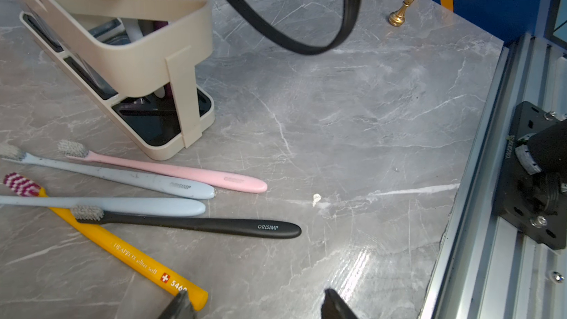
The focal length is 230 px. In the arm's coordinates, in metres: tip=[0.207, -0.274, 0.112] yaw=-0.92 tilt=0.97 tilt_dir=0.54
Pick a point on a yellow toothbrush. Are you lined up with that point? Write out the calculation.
Yellow toothbrush: at (163, 276)
Spot straight below the gripper: (238, 302)
Gap right in the image ≈ -0.058 m
Gap up in the image ≈ 0.016 m
Image right, in the arm's axes = (cos(yaw), sin(yaw)) = (cos(-0.92), sin(-0.92)) = (0.606, -0.796)
Image up, in the arm's axes = (-sin(yaw), cos(yaw)) = (0.796, 0.606)
Move = gap right × image right + gap up × image up = -0.058 × (0.606, -0.796) + 0.016 × (0.796, 0.606) = (-0.022, 0.056) m
Target = tip + move = (0.207, -0.274) + (-0.022, 0.056) = (0.185, -0.218) m
Length of the move = √((-0.022)² + 0.056²) = 0.060 m
Lined up (within 0.02 m)? 0.060 ≥ 0.02, so no
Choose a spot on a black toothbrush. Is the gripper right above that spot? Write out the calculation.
Black toothbrush: at (262, 228)
Spot straight below the gripper: (238, 302)
Gap right in the image ≈ 0.017 m
Gap up in the image ≈ 0.052 m
Image right, in the arm's axes = (cos(yaw), sin(yaw)) = (cos(-0.92), sin(-0.92)) = (0.606, -0.796)
Image up, in the arm's axes = (-sin(yaw), cos(yaw)) = (0.796, 0.606)
Move = gap right × image right + gap up × image up = 0.017 × (0.606, -0.796) + 0.052 × (0.796, 0.606) = (0.052, 0.018) m
Target = tip + move = (0.207, -0.274) + (0.052, 0.018) = (0.259, -0.256) m
Length of the move = √(0.052² + 0.018²) = 0.055 m
Lined up (within 0.02 m)? 0.055 ≥ 0.02, so no
